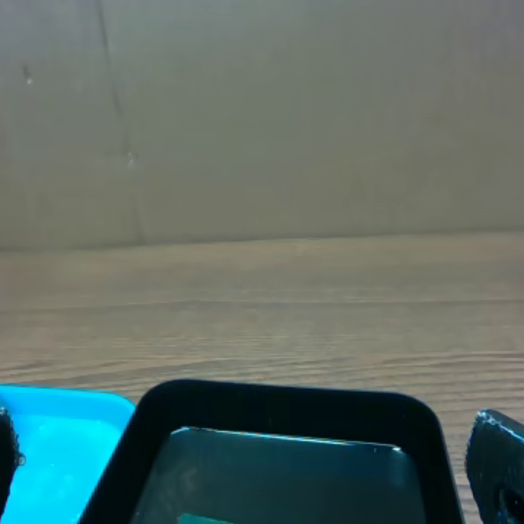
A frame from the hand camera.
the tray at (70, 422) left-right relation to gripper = left
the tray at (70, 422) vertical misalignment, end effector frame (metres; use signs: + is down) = 0.185
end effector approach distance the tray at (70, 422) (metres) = 0.197
